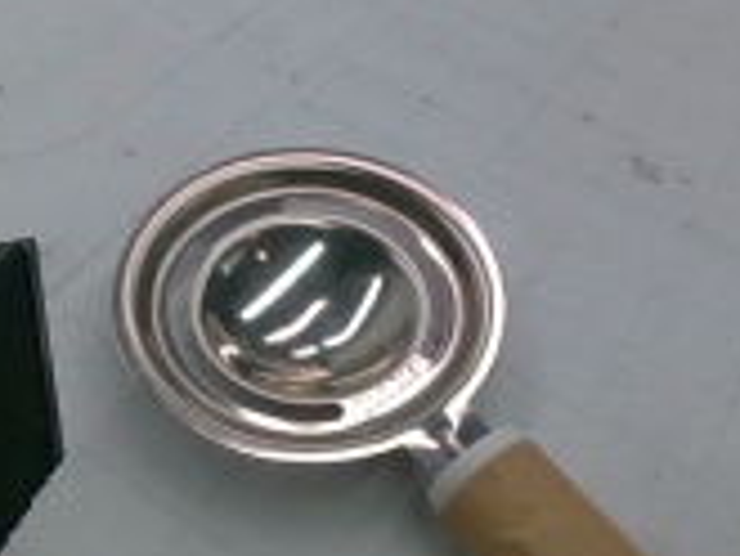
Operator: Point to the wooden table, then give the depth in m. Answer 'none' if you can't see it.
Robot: none
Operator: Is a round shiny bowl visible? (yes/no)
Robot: yes
